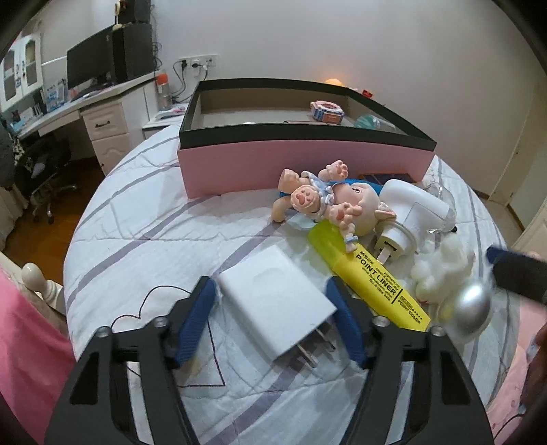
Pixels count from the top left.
point [341, 320] distance from lens (inches):
3.5
camera range to point [203, 281] (inches):
4.0
camera depth of point [205, 238] (inches):
5.4
point [286, 406] observed depth (inches):
2.8
Euclidean distance point [98, 147] to point [260, 218] (inches):
49.5
point [98, 147]/point [204, 299] farther from lens:
point [98, 147]
distance point [286, 406] to point [204, 299] (inches):
2.6
